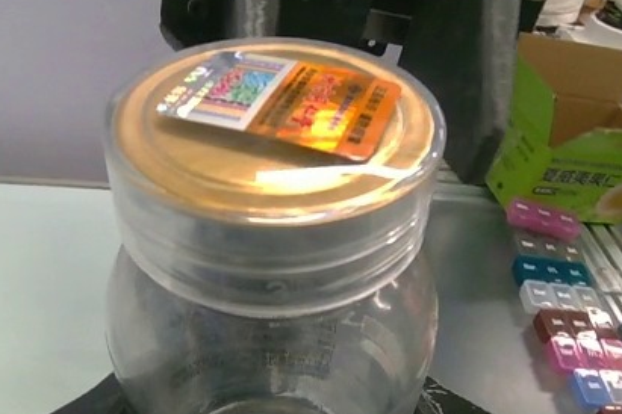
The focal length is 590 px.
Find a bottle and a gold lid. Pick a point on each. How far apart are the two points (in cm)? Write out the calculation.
Bottle: at (273, 298), depth: about 6.9 cm
Gold lid: at (220, 173), depth: about 6.5 cm
Gap across the image: about 1.5 cm
Depth gap = 6.9 - 6.5 = 0.4 cm
Total distance = sqrt(gap across the image^2 + depth gap^2) = sqrt(1.5^2 + 0.4^2) = 1.6 cm
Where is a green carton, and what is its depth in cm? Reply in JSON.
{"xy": [580, 154], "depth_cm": 72.6}
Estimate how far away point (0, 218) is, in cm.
67.2
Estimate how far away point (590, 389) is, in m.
0.597
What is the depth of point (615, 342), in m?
0.651
